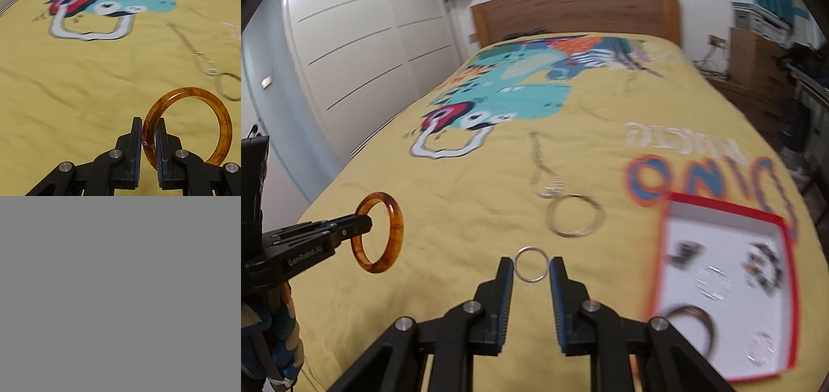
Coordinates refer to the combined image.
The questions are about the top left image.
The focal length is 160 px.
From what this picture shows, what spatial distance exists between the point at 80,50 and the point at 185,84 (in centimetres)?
23.2

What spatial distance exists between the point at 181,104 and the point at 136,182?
0.207 metres

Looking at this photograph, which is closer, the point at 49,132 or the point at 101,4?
the point at 49,132

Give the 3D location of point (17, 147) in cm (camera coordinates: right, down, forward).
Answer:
(-18.2, 9.0, 23.2)

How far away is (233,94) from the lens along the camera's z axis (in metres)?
0.252

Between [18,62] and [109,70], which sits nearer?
[109,70]

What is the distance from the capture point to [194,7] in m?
0.452

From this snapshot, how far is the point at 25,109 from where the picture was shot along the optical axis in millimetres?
268

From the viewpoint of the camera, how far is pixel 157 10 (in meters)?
0.425

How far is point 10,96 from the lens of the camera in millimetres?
286

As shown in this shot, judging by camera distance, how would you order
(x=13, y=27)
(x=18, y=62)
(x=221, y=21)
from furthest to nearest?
1. (x=13, y=27)
2. (x=221, y=21)
3. (x=18, y=62)

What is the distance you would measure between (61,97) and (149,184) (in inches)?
7.88

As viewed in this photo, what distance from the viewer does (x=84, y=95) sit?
276mm

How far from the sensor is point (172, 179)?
0.066 meters

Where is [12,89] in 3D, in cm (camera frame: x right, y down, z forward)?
(-23.6, -1.0, 29.5)

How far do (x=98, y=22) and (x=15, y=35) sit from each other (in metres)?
0.293

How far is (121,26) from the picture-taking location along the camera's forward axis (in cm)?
37.9
